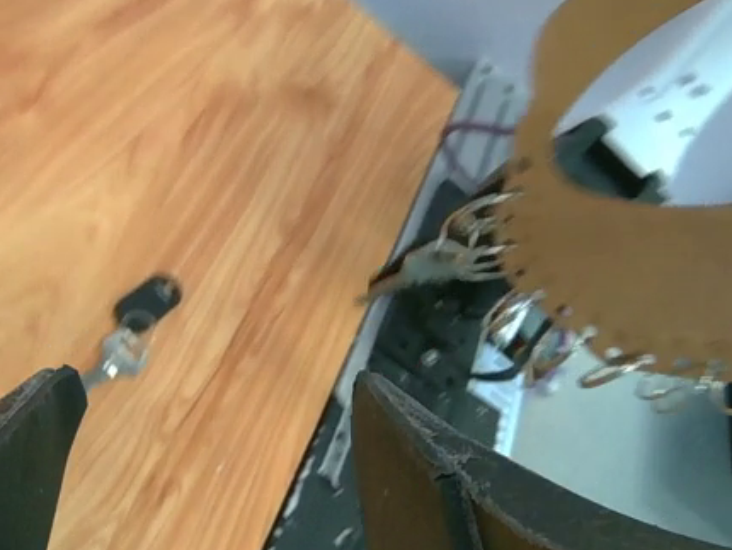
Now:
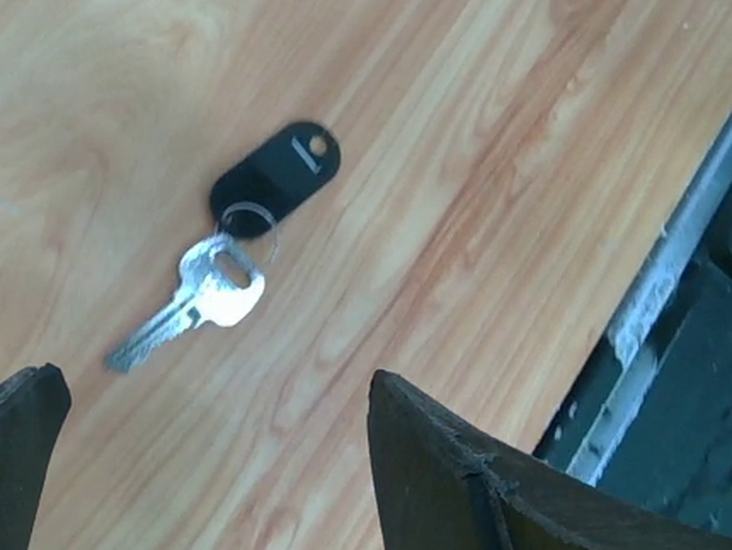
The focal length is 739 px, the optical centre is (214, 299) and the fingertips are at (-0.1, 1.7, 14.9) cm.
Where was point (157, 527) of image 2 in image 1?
[100, 488]
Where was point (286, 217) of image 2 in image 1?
[157, 322]
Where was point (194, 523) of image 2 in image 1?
[121, 487]
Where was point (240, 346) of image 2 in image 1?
[139, 388]
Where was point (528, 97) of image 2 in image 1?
[274, 269]
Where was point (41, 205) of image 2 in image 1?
[23, 310]
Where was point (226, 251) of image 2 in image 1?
[128, 337]
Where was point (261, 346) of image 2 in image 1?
[150, 389]
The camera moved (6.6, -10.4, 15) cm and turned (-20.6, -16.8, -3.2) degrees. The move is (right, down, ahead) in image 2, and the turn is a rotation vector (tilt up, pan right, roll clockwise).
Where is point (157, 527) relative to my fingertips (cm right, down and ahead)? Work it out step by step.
In image 1: (100, 488)
Lens distortion: small
Without the rotation = (100, 488) rotated by (20.6, 16.8, 3.2) degrees = (318, 216)
Parallax in y = 216 − 527 = -311 px
Pixels from centre = 216 − 299 = -83 px
Depth = (focal length × move down − pixels from centre × move ahead) / parallax = (739 × (-10.4) − (-83) × 15) / (-311) = (-7685.6 − (-1245)) / (-311) = -6440.6 / (-311) = 20.7 cm
Right of the camera = (x − centre x) × depth / focal length = (157 − 214) × 20.7 / 739 = -1.6 cm
Down from the camera = (y − centre y) × depth / focal length = (527 − 299) × 20.7 / 739 = 6.4 cm
Offset = (right, down, depth) − fingertips = (-1.6, 6.4, 20.7) − (-0.1, 1.7, 14.9) = (-1.5, 4.7, 5.8) cm
Between the fingers? no
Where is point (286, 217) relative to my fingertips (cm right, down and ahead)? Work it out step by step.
In image 1: (157, 322)
Lens distortion: small
Without the rotation = (157, 322) rotated by (20.6, 16.8, 3.2) degrees = (388, 46)
Parallax in y = 46 − 217 = -171 px
Pixels from centre = 46 − 299 = -253 px
Depth = (focal length × move down − pixels from centre × move ahead) / parallax = (739 × (-10.4) − (-253) × 15) / (-171) = (-7685.6 − (-3795)) / (-171) = -3890.6 / (-171) = 22.8 cm
Right of the camera = (x − centre x) × depth / focal length = (286 − 214) × 22.8 / 739 = 2.2 cm
Down from the camera = (y − centre y) × depth / focal length = (217 − 299) × 22.8 / 739 = -2.5 cm
Offset = (right, down, depth) − fingertips = (2.2, -2.5, 22.8) − (-0.1, 1.7, 14.9) = (2.3, -4.2, 7.9) cm
Between the fingers? no
